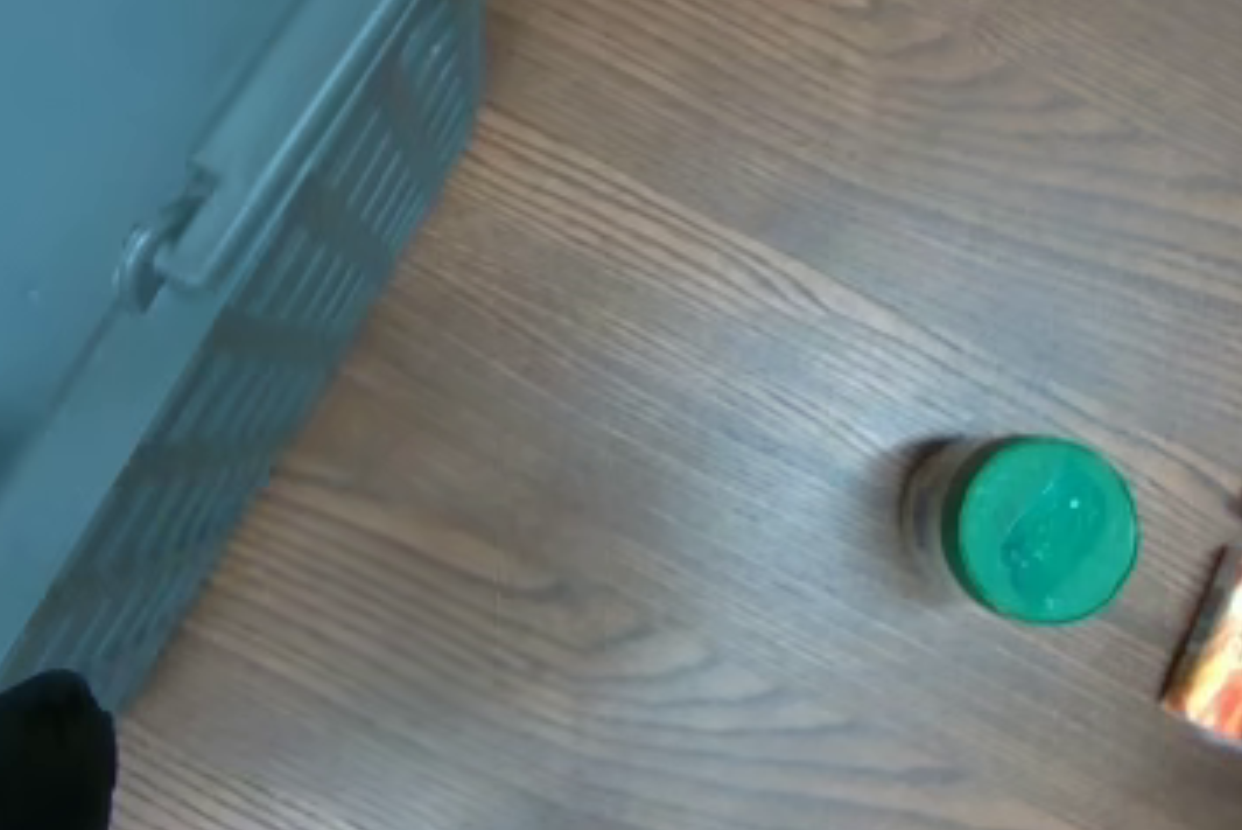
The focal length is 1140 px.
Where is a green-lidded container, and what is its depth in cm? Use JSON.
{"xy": [1016, 502], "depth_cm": 39.5}
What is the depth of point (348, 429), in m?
0.462
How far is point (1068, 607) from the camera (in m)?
0.395
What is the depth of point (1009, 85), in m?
0.500
